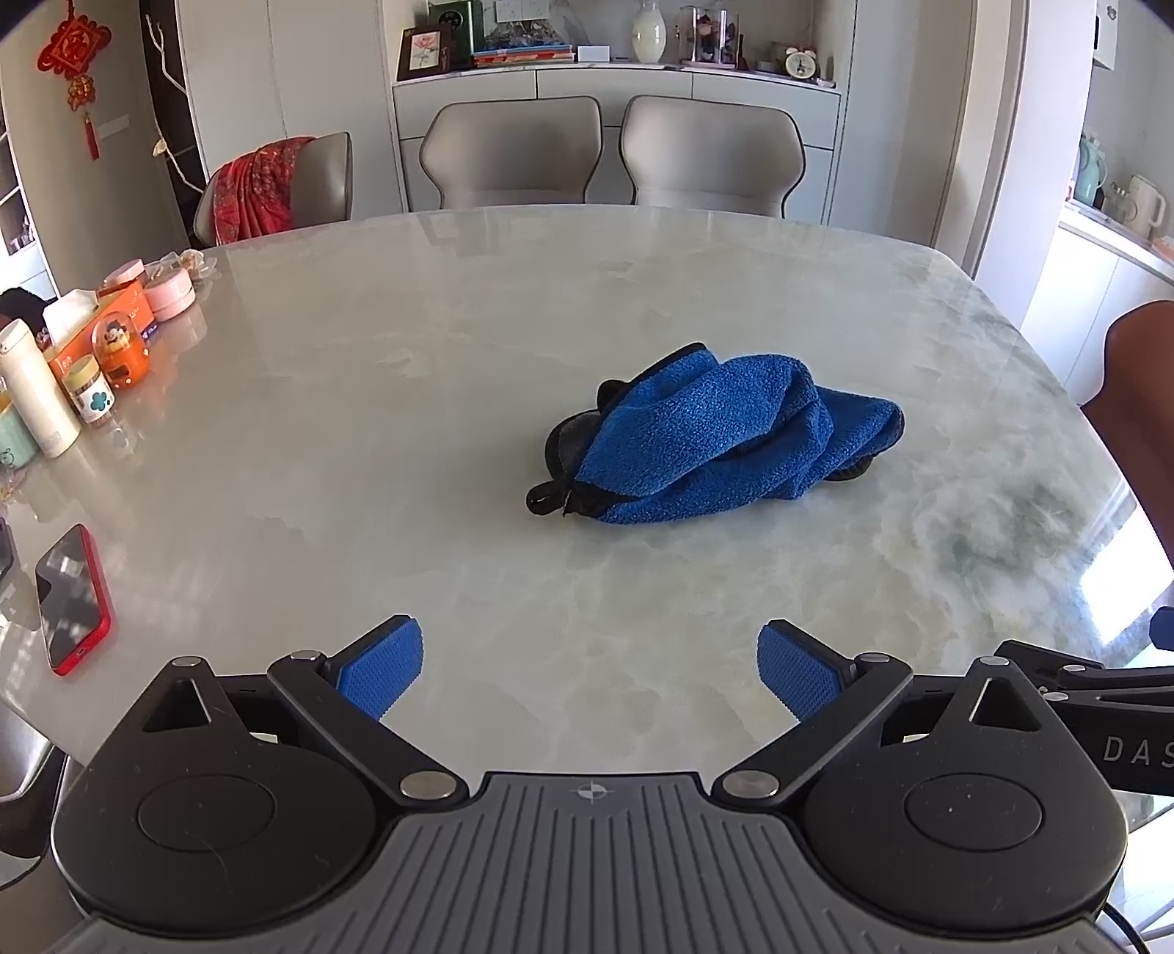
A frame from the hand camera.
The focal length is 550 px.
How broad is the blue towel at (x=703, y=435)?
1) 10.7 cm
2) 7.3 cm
1
